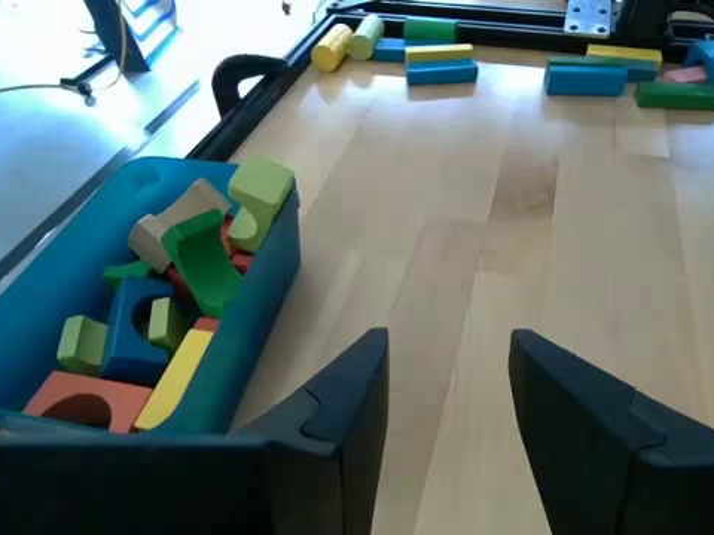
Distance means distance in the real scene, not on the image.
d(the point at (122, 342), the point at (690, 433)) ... 10.7 in
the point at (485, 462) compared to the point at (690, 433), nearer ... The point at (690, 433)
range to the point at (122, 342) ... 10.6 in
